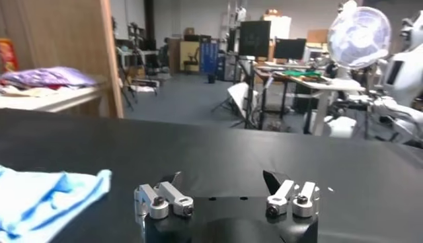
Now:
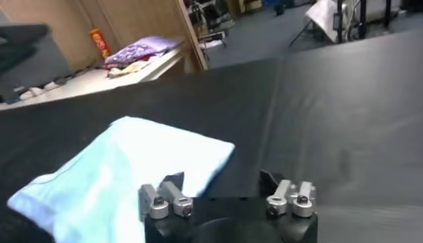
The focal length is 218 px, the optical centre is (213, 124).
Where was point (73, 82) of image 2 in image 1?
out of view
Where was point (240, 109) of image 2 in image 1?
[122, 162]
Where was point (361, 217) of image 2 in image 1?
out of view
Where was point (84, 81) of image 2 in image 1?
out of view
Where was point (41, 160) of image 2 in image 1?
out of view
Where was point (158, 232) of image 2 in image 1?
on the gripper
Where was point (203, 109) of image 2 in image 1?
[88, 155]
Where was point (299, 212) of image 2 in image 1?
on the gripper
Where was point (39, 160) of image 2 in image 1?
out of view
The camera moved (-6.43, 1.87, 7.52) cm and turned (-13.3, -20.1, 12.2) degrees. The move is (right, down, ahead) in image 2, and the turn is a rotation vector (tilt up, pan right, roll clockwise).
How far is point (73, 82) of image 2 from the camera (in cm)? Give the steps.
Match in image 1: out of view, so can't triangulate
Depth ≈ 133.2 cm
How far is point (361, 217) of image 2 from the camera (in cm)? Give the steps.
Match in image 1: out of view, so can't triangulate
Depth ≈ 18.4 cm
